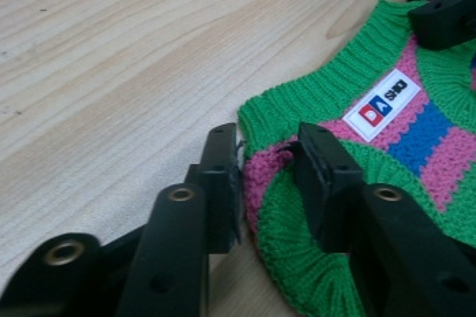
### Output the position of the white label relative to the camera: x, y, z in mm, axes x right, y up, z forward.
[51, 18, 111]

